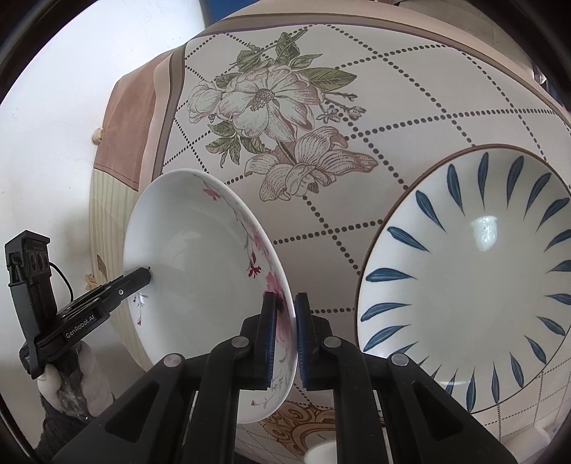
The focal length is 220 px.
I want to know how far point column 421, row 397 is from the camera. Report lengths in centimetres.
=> Approximately 5cm.
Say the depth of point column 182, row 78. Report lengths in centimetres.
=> Depth: 18cm.
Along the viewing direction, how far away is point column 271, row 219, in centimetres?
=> I'd estimate 17cm.
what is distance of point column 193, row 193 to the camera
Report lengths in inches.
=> Estimated at 6in.
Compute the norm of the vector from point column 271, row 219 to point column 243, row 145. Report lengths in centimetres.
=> About 7cm, straight-line.
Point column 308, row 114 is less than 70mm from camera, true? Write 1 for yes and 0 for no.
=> 0
